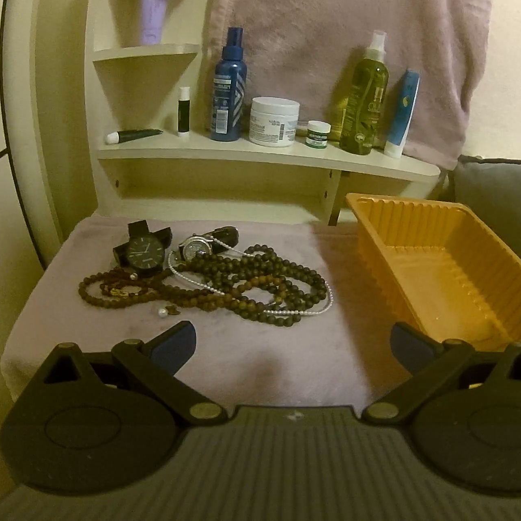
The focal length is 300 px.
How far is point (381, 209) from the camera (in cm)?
37.7
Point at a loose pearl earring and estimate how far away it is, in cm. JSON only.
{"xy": [163, 313], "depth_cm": 24.9}
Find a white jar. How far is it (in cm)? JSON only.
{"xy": [274, 121], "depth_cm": 35.2}
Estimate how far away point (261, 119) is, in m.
0.352
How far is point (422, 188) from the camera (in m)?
0.510
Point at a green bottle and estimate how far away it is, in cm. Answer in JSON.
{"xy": [363, 99], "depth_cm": 35.7}
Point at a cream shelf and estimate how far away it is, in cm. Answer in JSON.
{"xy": [262, 156], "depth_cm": 35.6}
